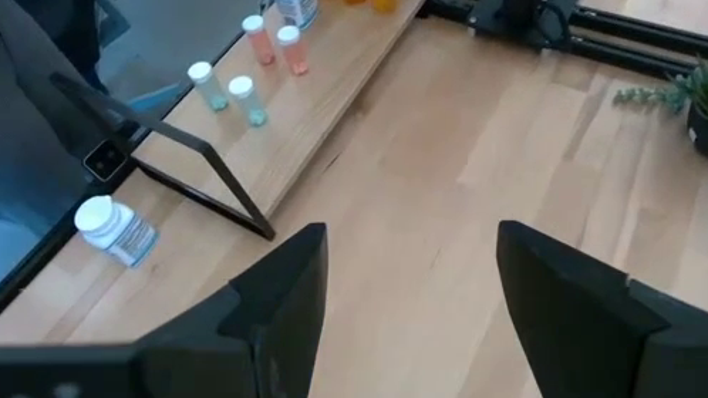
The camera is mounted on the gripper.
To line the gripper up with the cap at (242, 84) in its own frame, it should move 6.2 inches to the left and 1.5 inches down.
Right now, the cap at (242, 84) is 17.1 inches from the gripper tips.
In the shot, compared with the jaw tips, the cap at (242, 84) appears higher.
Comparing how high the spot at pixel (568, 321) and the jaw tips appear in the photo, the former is lower.
